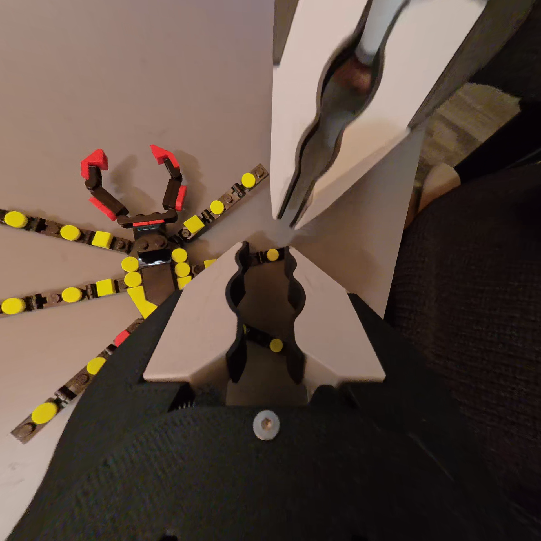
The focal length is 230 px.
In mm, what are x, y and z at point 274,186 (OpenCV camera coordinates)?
(2, -43, 116)

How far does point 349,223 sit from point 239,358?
0.480 feet

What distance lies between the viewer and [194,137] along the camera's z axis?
15.7 cm

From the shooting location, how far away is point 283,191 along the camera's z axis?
11.3 centimetres

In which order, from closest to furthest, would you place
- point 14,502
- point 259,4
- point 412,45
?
point 412,45 → point 14,502 → point 259,4

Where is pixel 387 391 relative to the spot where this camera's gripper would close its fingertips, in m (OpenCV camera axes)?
(0.031, 0.047, -0.092)

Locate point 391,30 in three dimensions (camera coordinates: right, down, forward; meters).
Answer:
(0.045, -0.090, 0.085)

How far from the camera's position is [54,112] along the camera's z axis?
0.14 metres

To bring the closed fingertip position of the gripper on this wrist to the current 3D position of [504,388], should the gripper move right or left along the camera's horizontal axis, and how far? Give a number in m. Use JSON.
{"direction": "right", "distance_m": 0.129}

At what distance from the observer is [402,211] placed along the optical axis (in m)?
0.20

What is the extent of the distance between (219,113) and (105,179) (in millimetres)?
90

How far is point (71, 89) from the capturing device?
141mm

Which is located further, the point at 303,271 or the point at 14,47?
the point at 14,47

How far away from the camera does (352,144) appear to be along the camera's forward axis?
0.10 metres

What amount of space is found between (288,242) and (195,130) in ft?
0.33

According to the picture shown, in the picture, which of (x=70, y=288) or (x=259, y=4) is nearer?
(x=70, y=288)

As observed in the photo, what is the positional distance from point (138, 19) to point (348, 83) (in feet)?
0.50

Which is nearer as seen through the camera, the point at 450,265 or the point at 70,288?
the point at 70,288

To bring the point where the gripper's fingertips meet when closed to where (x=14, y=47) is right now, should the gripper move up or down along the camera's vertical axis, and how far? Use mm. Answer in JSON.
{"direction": "up", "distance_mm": 119}

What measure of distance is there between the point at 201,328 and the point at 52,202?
0.13m

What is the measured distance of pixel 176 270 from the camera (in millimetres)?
125

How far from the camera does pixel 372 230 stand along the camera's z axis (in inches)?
7.27

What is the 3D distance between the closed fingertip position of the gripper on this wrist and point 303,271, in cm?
4.9

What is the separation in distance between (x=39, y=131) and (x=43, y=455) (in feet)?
0.57

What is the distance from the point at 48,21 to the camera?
143mm

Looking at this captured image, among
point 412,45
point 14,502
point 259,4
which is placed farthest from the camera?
point 259,4

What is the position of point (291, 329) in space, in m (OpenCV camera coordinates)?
(0.008, 0.021, 0.080)
